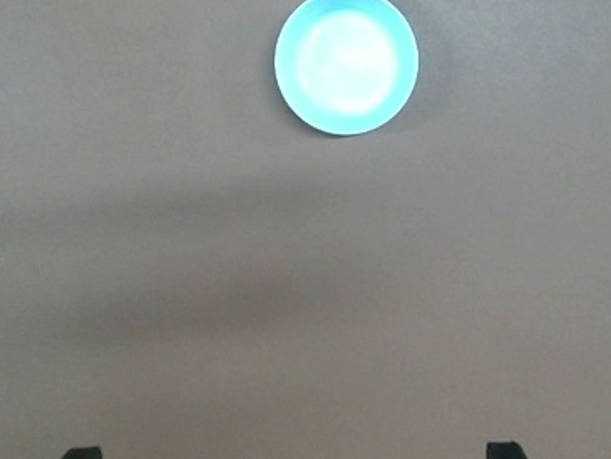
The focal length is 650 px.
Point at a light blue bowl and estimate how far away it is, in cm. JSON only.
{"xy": [347, 61], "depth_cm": 57.6}
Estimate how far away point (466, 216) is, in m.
0.605
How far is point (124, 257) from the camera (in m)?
0.621
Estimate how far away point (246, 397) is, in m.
0.644
